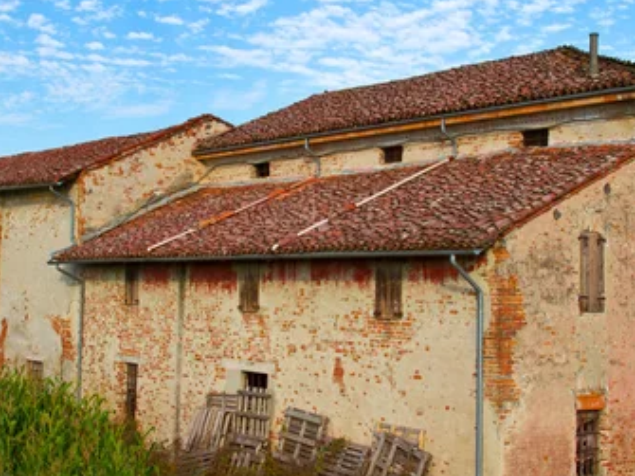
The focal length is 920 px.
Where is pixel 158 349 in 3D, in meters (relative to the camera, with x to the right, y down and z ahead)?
(-3.01, 2.11, 17.62)

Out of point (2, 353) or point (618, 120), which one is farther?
point (2, 353)

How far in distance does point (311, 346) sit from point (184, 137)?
9522 millimetres

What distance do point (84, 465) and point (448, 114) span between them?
9112 mm

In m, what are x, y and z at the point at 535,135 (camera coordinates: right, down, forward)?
(3.67, -1.73, 15.50)

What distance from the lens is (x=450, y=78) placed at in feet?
63.1

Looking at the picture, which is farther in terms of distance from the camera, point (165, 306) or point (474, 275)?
point (165, 306)

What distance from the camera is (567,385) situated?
1257 centimetres

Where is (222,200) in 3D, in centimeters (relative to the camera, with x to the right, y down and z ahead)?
(-206, -83, 2010)

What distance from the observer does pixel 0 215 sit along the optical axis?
22617 millimetres

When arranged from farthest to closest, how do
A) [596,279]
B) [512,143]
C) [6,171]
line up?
[6,171]
[512,143]
[596,279]

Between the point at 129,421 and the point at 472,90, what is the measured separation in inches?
345

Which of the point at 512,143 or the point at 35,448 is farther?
the point at 512,143

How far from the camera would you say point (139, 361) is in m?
18.1

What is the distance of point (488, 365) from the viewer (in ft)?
38.9

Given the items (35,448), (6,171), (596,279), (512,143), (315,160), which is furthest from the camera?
(6,171)

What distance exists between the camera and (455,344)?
12256mm

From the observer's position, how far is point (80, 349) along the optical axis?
19.7 meters

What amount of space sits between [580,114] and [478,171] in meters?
1.85

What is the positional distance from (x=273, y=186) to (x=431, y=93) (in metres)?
4.00

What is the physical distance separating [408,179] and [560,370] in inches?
186

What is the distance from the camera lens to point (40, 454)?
1009 cm

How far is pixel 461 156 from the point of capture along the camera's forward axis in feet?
54.0
